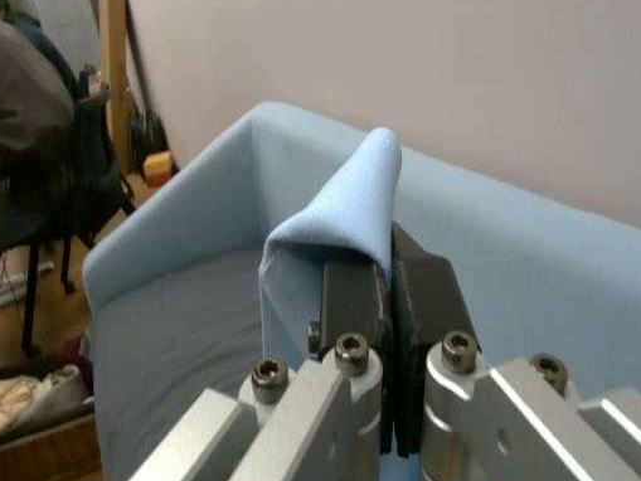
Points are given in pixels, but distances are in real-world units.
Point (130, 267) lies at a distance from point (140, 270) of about 0.03 meters.
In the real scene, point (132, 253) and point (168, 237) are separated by 0.11 meters, point to point.
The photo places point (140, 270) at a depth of 1.34 meters.
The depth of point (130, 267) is 1.32 meters.
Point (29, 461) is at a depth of 1.24 meters.
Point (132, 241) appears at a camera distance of 1.32 meters.
